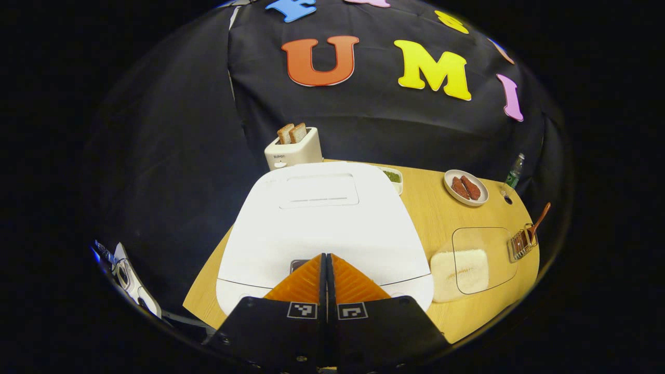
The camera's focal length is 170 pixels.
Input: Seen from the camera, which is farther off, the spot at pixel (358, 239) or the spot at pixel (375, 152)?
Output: spot at pixel (375, 152)
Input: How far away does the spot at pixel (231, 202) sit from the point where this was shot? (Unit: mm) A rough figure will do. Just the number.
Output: 714
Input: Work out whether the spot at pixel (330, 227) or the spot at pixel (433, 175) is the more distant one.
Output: spot at pixel (433, 175)
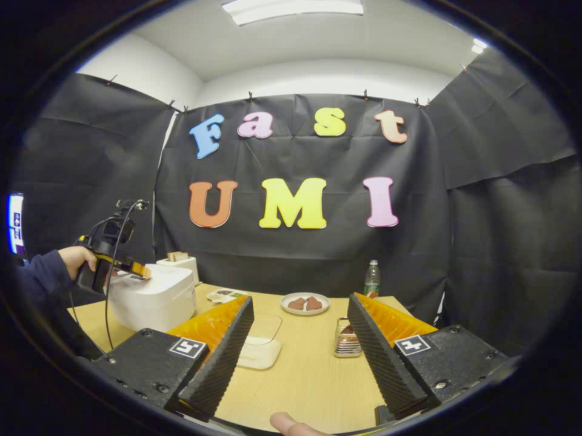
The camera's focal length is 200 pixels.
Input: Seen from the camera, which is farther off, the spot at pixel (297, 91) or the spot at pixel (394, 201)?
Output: spot at pixel (297, 91)
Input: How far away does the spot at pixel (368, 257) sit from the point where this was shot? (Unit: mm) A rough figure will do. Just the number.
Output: 916
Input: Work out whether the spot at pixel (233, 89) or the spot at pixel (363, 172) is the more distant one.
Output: spot at pixel (233, 89)
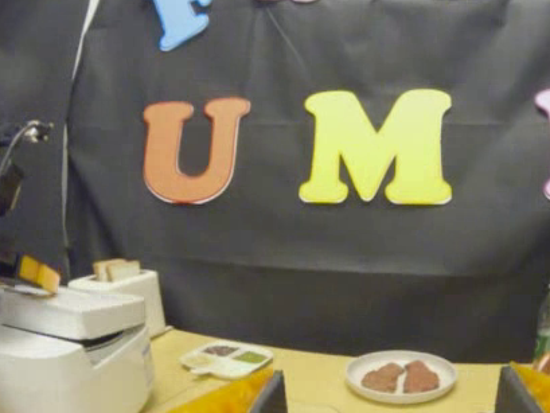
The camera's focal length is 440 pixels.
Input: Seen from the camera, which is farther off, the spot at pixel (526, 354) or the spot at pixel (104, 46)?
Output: spot at pixel (104, 46)
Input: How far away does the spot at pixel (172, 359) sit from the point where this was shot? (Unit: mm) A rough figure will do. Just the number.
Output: 808
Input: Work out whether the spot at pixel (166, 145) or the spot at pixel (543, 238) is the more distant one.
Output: spot at pixel (166, 145)
